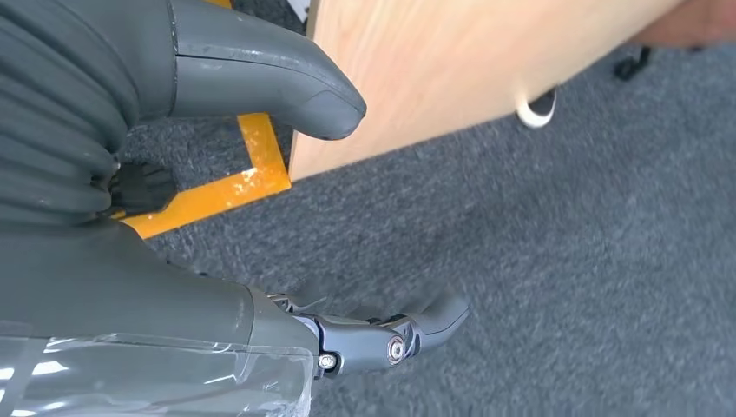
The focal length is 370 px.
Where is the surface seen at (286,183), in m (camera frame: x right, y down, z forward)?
(-0.157, -0.058, 0.735)

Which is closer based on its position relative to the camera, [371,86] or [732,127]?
[371,86]

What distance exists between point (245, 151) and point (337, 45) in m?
0.459

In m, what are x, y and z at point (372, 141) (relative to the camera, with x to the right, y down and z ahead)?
(0.011, -0.127, 0.658)

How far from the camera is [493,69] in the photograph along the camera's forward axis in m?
0.520

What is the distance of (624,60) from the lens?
0.930m

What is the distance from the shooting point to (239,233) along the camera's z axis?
2.301 feet

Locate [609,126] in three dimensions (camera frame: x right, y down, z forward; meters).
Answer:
(0.594, -0.212, 0.905)

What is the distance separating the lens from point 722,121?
979 millimetres

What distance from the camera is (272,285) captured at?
700 mm

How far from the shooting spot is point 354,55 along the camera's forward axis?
346 mm

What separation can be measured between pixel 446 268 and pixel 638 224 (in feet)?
1.633

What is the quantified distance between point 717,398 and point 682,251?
0.329m

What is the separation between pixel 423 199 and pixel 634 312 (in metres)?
0.546

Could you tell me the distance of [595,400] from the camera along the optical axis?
0.777 m

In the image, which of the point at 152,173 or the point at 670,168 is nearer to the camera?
the point at 152,173

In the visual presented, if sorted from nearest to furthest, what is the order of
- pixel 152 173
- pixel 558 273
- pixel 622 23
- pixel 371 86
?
pixel 371 86 → pixel 622 23 → pixel 152 173 → pixel 558 273

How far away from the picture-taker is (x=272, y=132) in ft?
2.446

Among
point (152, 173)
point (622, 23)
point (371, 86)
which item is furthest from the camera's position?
point (152, 173)

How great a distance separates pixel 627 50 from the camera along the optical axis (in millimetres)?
954

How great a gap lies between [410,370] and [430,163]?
419 millimetres

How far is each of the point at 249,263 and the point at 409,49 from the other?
1.605 feet

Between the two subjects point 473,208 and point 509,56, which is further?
point 473,208
